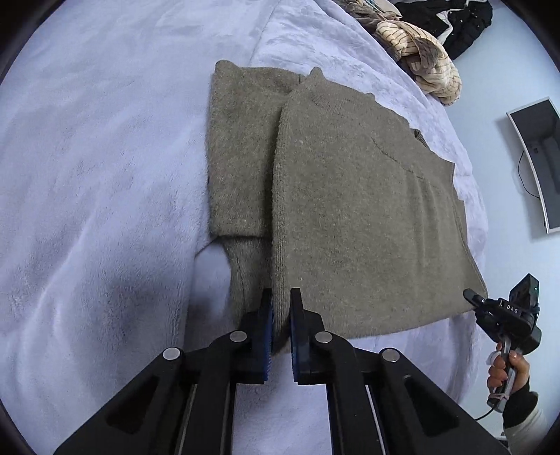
Need the closer of point (142, 238) and point (218, 388) to the camera. Answer in a sentence.
Of point (142, 238) and point (218, 388), the one in front from the camera's view is point (218, 388).
Estimate the true distance between point (445, 237) and point (192, 169). Answer in a sentence.
The direct distance between point (445, 237) and point (192, 169) works out to 14 inches.
Who's closer to the camera, point (326, 136) or point (262, 204)? Answer in a sentence.
Comparing point (326, 136) and point (262, 204), the smaller distance from the camera belongs to point (262, 204).
Give the depth of point (455, 253) relative to the camera. Answer in a sentence.
Point (455, 253) is at a depth of 11 inches.
Can you tell me which is farther away, point (192, 169) or point (445, 237)? Answer in a sentence.
Between point (192, 169) and point (445, 237), the more distant from the lens is point (445, 237).
Not the pixel distance, the real one: how far is point (326, 136) from point (218, 388)? Answer in a sentence.
The vector from point (326, 136) to point (218, 388) has a length of 8 inches.
